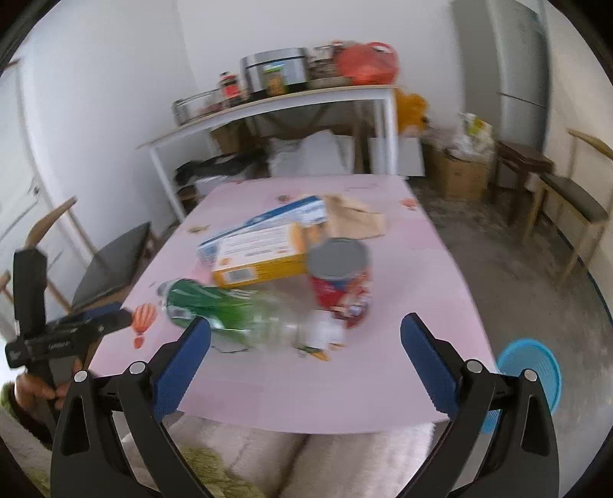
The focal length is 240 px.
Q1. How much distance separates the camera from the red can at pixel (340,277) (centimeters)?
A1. 21.0 cm

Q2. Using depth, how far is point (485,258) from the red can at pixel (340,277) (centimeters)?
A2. 106.2 cm

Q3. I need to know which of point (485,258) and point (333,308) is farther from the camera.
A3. Point (485,258)

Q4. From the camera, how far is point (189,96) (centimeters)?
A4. 167.5 cm

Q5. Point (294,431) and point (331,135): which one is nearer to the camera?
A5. Point (294,431)

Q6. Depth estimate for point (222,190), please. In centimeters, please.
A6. 70.5 cm

